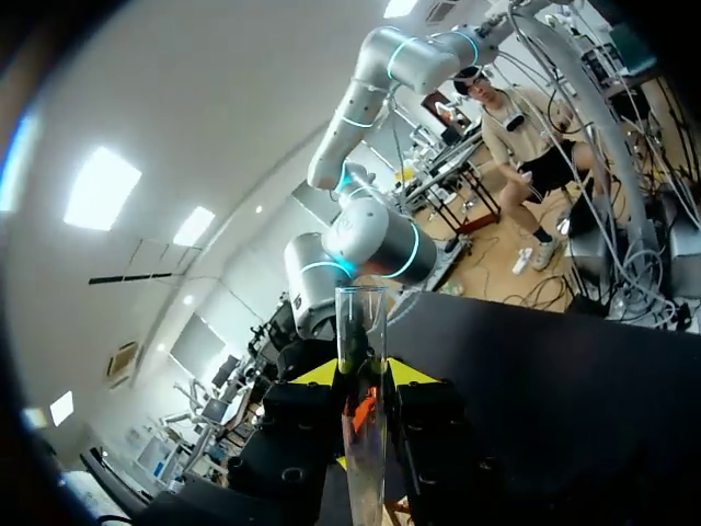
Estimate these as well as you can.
Query: Find the distance between the point at (428,106) and the camera.
Options: 16.30 metres | 5.08 metres | 9.10 metres | 2.84 metres
Result: 5.08 metres
Query: Which is farther away in this picture, the point at (206,252) or the point at (181,366)?
Options: the point at (181,366) | the point at (206,252)
Result: the point at (181,366)
Query: Camera distance of the point at (514,134)?
Options: 0.65 metres | 0.91 metres | 0.46 metres
Result: 0.91 metres
Query: Give the depth of the point at (214,356) relative to the camera.
Options: 4.64 metres | 8.24 metres
Result: 4.64 metres
Query: Could you estimate how far the point at (285,171) is from the camera?
Options: 3.71 metres | 1.72 metres | 2.53 metres | 1.17 metres
Result: 3.71 metres
Query: I want to know how far the point at (460,189) is from the camera.
Options: 1.81 metres | 3.90 metres
Result: 3.90 metres
